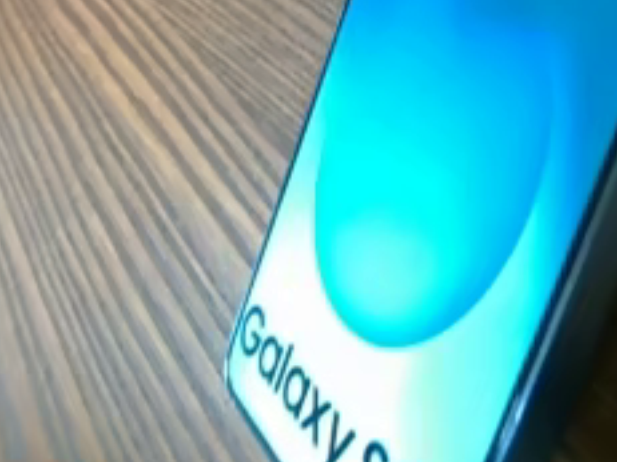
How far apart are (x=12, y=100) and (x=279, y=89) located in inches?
5.57

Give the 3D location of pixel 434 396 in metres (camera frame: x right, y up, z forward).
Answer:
(0.014, -0.019, 0.101)

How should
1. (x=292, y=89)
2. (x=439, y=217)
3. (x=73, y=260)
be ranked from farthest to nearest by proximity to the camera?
(x=73, y=260)
(x=292, y=89)
(x=439, y=217)

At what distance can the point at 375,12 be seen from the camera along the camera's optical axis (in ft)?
0.396

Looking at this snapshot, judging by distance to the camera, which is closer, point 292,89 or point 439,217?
point 439,217

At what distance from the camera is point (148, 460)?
0.199m

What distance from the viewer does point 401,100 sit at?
11.3 cm

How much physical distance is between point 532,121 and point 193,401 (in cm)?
11.5

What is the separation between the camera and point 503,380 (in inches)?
3.67

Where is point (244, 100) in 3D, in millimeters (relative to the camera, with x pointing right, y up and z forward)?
(-14, 28, 182)

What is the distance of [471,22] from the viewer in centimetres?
10.5

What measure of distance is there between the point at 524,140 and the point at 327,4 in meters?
0.078

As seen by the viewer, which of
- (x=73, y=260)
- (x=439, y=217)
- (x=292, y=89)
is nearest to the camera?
(x=439, y=217)

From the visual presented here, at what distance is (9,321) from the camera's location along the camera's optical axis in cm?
26.6

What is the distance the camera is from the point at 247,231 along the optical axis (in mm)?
178

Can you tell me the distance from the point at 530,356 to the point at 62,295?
173 mm

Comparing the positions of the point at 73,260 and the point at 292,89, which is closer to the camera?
the point at 292,89

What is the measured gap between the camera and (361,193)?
0.116 metres

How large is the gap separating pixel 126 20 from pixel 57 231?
0.209 ft

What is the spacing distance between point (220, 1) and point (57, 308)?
10.1 cm

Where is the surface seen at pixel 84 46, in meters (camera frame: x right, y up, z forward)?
(-0.064, 0.052, 0.241)

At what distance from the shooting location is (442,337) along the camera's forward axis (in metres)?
0.101
